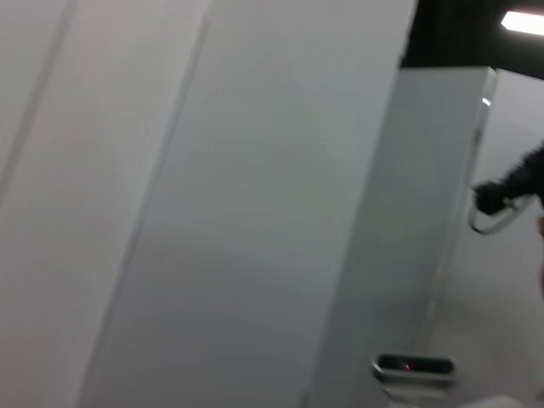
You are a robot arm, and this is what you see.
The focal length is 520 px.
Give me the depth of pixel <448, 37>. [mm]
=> 2739 mm
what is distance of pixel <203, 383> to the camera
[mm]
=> 921 mm
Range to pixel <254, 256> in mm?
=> 950 mm
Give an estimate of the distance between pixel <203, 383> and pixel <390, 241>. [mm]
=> 653 mm
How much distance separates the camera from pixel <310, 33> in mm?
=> 986 mm
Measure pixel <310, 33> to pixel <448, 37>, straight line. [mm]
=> 2034 mm
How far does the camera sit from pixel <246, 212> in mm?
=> 956 mm
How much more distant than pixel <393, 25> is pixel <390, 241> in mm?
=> 349 mm
